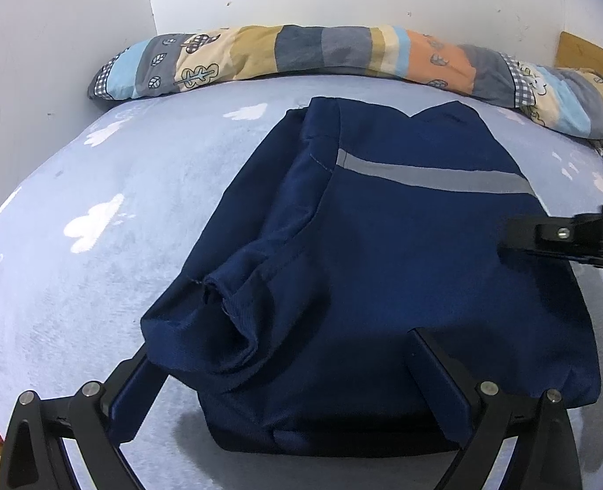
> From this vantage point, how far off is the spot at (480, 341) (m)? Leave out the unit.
0.096
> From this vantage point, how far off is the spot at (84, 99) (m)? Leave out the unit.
0.539
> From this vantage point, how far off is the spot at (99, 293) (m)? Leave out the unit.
0.174
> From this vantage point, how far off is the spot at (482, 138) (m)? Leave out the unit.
0.197
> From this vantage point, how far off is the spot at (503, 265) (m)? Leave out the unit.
0.116
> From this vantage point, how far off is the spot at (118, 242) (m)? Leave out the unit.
0.213
